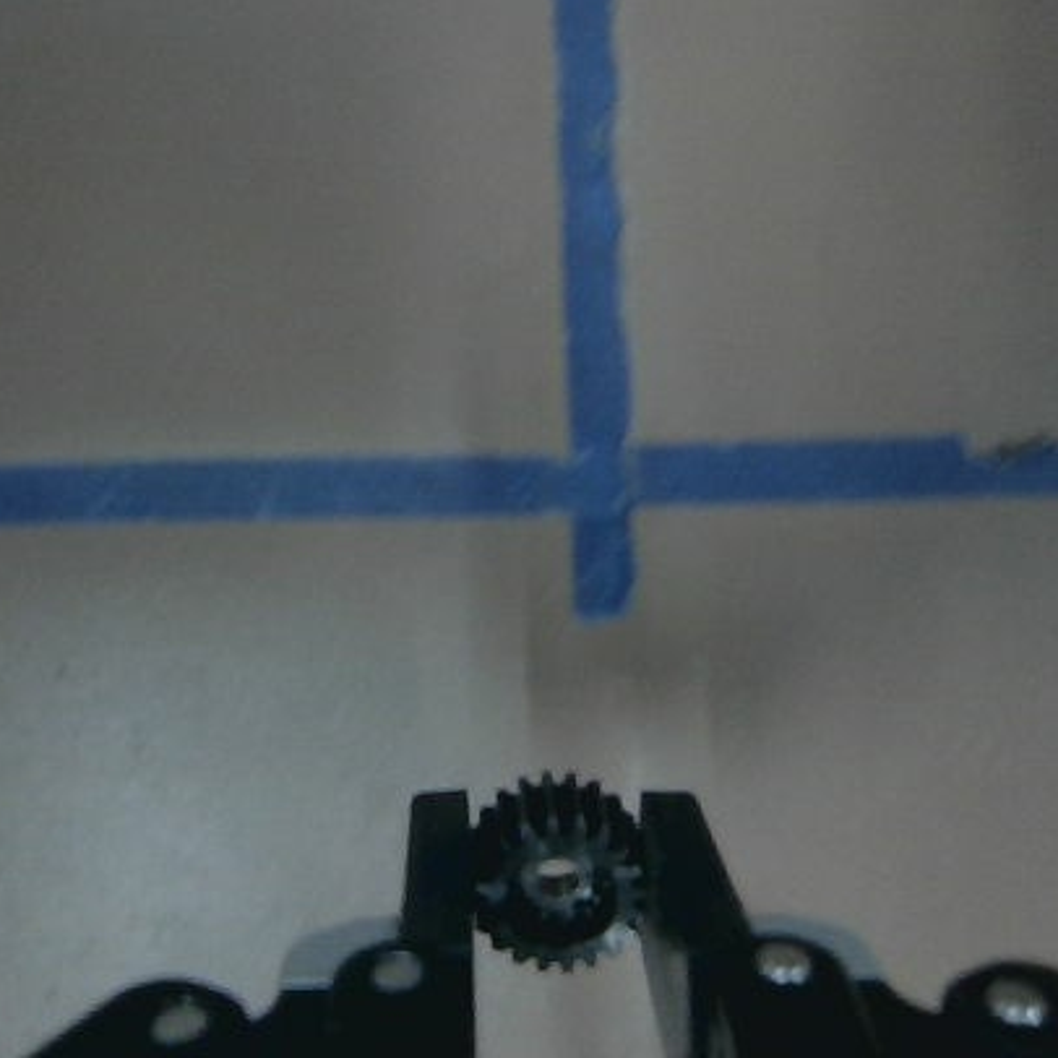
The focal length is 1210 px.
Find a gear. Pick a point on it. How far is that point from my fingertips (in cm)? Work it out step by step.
Where the fingertips would meet: at (553, 869), depth ≈ 16.0 cm
Gear: at (558, 848), depth ≈ 14.8 cm
Ahead = object depth − fingertip depth = 14.8 − 16.0 = -1.2 cm
Right of the fingertips ≈ 0.0 cm
Down from the fingertips ≈ -0.7 cm
Total distance = √(ahead² + right² + down²) = √((-1.2)² + 0.0² + (-0.7)²) = 1.4 cm
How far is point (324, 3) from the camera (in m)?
0.183
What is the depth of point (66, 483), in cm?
19.1
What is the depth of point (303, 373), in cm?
18.7
